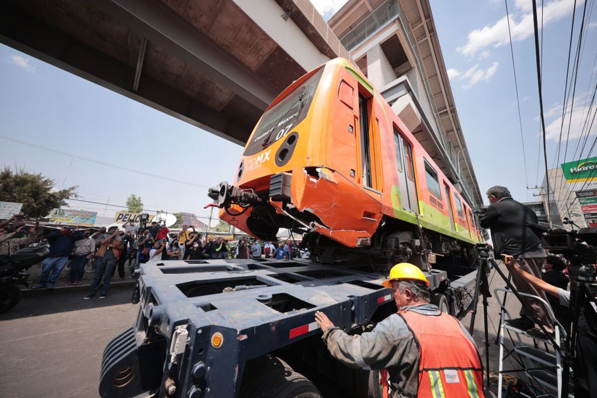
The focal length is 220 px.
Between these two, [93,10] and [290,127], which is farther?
[93,10]

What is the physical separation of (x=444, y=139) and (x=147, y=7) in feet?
61.2

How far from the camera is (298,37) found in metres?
5.66

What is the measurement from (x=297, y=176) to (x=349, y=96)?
1365mm

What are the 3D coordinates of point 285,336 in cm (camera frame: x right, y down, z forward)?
(-8, 83, 133)

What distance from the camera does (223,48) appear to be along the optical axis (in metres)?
5.04

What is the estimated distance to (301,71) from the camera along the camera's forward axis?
582 centimetres

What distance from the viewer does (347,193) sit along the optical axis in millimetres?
2301

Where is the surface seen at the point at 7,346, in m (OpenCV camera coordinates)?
(-4.29, 2.17, 3.25)

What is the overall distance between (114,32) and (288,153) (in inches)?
209

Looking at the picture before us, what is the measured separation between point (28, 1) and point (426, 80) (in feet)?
55.2

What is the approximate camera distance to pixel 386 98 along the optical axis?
27.2 feet

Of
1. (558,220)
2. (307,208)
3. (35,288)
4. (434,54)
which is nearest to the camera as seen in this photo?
(307,208)

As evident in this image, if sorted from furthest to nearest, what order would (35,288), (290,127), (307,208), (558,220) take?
(558,220)
(35,288)
(290,127)
(307,208)

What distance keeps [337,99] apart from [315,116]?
1.28 ft

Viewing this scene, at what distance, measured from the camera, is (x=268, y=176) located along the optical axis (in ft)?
8.81

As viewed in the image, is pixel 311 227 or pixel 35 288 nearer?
pixel 311 227

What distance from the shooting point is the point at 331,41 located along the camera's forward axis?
6.61m

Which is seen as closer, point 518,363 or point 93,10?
point 518,363

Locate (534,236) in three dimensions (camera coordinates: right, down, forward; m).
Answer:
(3.39, 0.54, 3.17)

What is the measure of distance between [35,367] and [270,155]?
4.02 metres

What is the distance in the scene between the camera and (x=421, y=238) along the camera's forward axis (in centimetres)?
345

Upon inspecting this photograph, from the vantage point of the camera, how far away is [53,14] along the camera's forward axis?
427 cm
